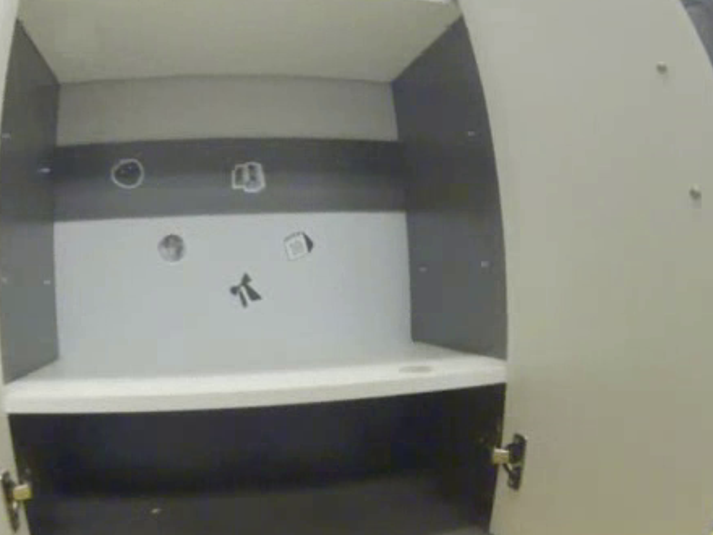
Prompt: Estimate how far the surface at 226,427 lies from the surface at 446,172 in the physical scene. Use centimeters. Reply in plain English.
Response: Around 46.6 cm, point to point.

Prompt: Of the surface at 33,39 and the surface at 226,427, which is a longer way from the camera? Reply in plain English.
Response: That's the surface at 226,427.

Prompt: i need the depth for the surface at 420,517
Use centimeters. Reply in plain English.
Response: Roughly 51.9 cm.

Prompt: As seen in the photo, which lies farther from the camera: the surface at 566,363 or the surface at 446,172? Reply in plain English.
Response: That would be the surface at 446,172.

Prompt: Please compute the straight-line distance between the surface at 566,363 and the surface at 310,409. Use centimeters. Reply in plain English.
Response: About 38.0 cm.

